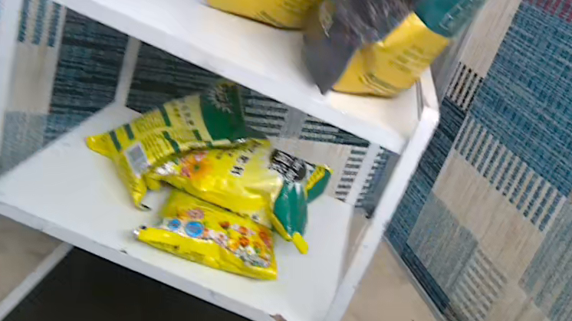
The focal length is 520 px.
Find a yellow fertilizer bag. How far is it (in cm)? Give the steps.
Position in the image: (199, 232)
Edge pixels: (160, 215), (275, 262)
Size in pixels = sqrt((275 - 160)^2 + (262 - 215)^2) = 124 px
Actual size ≈ 9.8 cm
Distance = focal length * actual size / size in pixels = 520 * 9.8 / 124 = 41.1 cm
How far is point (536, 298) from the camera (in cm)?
71.9
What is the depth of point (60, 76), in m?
0.620
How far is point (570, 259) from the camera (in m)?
0.681
